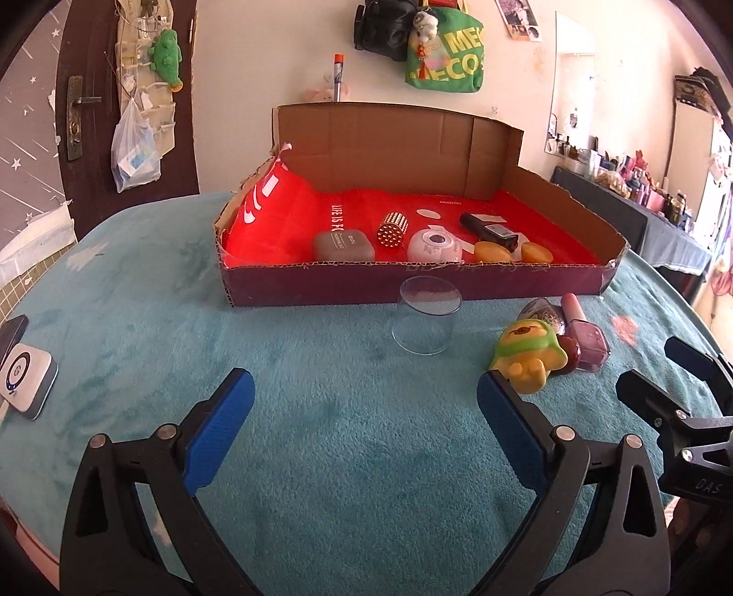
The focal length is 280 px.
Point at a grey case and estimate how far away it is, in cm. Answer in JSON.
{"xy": [342, 246], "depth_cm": 22.4}
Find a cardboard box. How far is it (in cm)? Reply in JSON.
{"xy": [343, 286], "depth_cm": 18.2}
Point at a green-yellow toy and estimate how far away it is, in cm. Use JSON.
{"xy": [529, 360], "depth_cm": 13.0}
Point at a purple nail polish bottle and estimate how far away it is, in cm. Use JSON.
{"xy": [589, 341], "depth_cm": 15.1}
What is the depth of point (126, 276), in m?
0.21
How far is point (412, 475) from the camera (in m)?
0.10
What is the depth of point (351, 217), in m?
0.32
